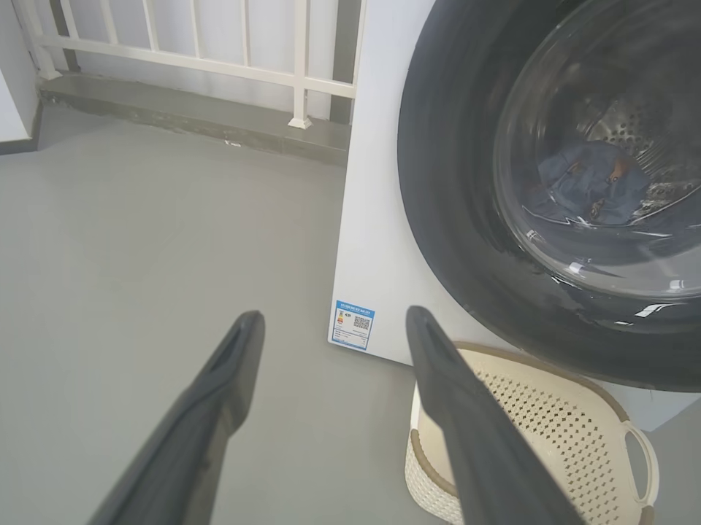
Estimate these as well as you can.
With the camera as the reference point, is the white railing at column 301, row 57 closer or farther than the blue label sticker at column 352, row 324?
farther
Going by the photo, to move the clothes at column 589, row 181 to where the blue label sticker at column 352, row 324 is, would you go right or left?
left
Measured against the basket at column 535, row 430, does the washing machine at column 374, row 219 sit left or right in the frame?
left
